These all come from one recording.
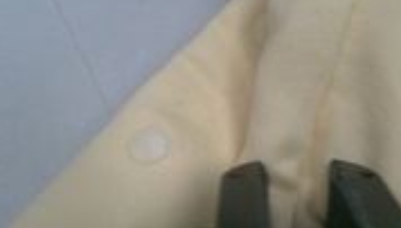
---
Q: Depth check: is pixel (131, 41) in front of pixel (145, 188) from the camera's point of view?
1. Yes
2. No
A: 2
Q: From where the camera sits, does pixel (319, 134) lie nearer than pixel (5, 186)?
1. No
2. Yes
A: 2
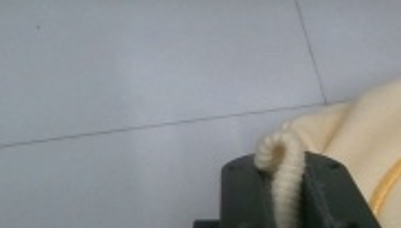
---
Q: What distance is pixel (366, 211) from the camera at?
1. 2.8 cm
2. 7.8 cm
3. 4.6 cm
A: 2
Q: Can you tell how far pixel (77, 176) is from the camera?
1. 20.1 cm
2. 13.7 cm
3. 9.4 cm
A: 2
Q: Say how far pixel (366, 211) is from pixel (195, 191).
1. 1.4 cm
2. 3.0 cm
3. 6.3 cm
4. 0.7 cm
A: 3
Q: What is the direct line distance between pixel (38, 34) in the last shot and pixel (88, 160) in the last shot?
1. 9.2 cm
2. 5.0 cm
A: 2
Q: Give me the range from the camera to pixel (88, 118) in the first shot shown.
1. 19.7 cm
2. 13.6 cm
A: 2
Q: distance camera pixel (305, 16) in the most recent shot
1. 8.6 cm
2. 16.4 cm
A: 2
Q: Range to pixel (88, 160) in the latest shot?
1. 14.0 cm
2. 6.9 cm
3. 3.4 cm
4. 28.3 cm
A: 1
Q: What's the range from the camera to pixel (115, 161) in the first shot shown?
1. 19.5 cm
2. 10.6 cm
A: 2
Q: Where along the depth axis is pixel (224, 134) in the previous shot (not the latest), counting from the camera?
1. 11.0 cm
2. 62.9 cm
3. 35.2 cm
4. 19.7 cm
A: 1
